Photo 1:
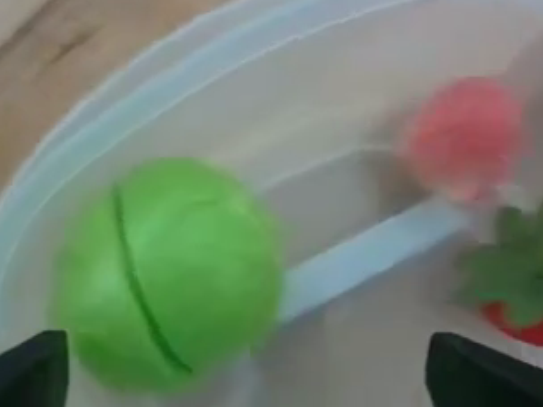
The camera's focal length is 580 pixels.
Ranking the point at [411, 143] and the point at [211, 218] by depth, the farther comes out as the point at [411, 143].
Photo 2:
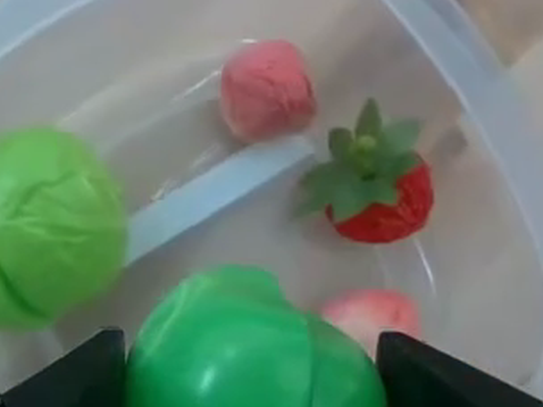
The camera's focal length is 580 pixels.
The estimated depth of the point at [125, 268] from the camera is 17.0 cm.
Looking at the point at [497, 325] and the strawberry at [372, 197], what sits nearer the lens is the strawberry at [372, 197].
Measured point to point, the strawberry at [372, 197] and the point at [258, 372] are 9.1 cm apart.
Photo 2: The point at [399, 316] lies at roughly 16.5 cm from the camera.
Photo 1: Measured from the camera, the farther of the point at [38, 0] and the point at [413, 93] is the point at [413, 93].
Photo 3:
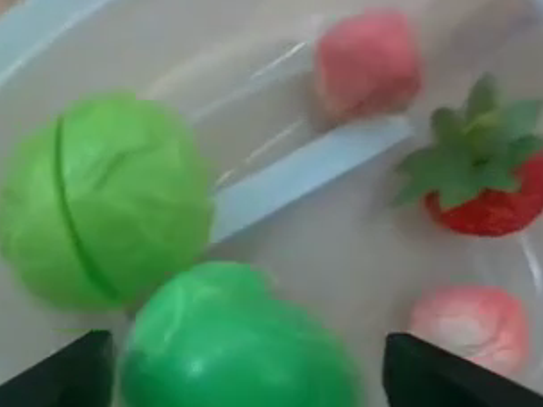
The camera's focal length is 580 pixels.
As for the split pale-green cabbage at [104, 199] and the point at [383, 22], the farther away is the point at [383, 22].
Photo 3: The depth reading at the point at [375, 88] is 16.0 cm.
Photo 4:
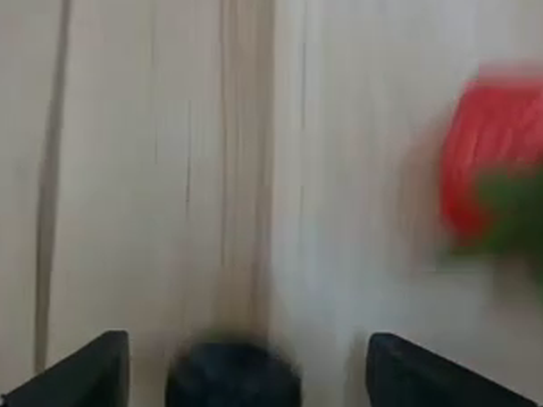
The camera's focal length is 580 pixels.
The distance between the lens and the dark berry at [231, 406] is 8.8 cm.
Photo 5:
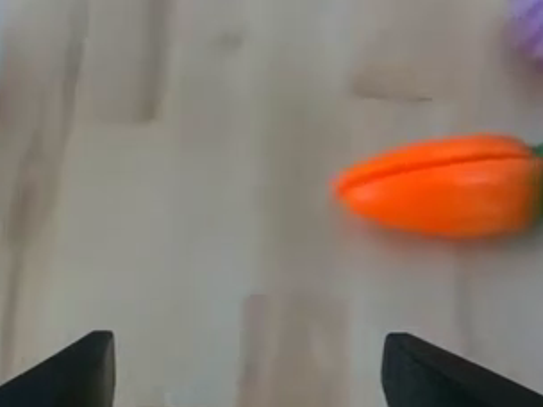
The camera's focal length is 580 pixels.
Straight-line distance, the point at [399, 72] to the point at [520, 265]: 9.9 cm.
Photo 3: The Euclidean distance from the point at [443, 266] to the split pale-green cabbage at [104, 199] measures 10.6 cm.
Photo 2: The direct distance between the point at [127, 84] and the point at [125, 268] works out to 5.7 cm.
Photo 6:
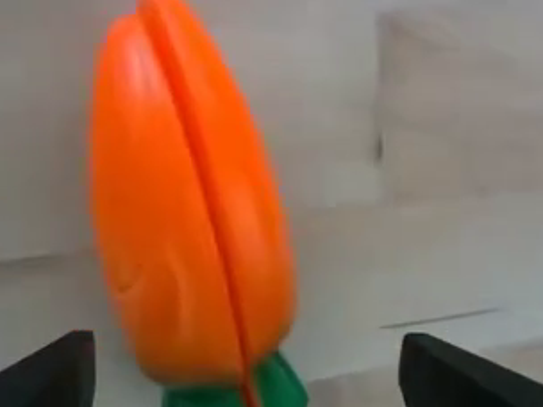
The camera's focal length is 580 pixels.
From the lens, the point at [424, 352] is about 9.9 cm away.
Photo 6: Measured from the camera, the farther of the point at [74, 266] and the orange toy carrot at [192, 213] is the point at [74, 266].
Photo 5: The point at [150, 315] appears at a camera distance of 23.6 cm.
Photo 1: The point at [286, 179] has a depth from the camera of 15.9 cm.
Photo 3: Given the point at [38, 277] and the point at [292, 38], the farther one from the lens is the point at [292, 38].
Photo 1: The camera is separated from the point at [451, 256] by 17.1 cm.
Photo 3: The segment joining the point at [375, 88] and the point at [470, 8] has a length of 5.4 cm.
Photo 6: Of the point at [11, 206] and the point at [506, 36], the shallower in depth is the point at [11, 206].
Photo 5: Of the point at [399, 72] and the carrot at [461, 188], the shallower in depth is the carrot at [461, 188].
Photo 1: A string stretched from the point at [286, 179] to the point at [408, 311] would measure 5.1 cm.
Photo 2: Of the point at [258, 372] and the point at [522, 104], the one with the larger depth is the point at [522, 104].
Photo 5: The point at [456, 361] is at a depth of 9.4 cm.
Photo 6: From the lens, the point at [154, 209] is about 9.8 cm away.
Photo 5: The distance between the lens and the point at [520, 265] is 24.3 cm.
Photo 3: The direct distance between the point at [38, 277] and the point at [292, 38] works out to 10.2 cm.
